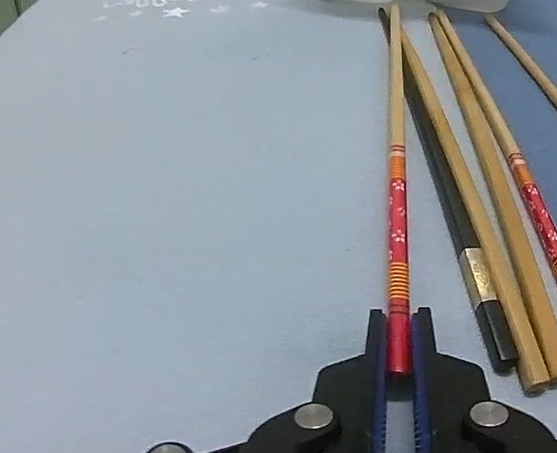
Operator: Is point (434, 199) out past 8 cm from the camera?
Robot: Yes.
Operator: Point (299, 208) or point (399, 47), farther from camera?
Robot: Point (399, 47).
Operator: What's the spatial distance between point (299, 208) and point (399, 47)?
Robot: 12.2 cm.
Operator: Could you check which is nearer to the camera, point (220, 271) or point (374, 68)?
Robot: Point (220, 271).
Operator: I need to know: is point (234, 412) over 20 cm from the camera?
Robot: No.
Operator: So how far away from us is point (163, 427) in this picture?
Robot: 11.7 cm.
